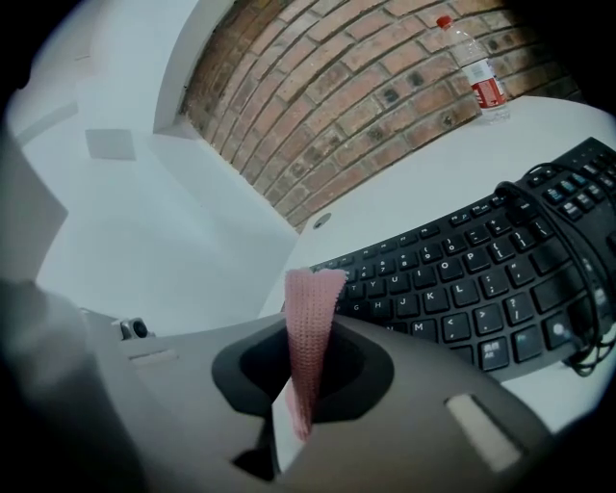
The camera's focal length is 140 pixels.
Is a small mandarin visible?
No.
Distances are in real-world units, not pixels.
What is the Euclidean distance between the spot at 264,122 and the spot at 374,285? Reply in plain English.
Around 0.496 m, point to point.
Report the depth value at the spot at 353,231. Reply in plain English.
0.259 m or so.
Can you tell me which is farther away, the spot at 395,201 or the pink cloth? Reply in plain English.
Farther: the spot at 395,201
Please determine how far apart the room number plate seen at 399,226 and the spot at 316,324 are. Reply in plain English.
This image doesn't seem to have a room number plate in it.
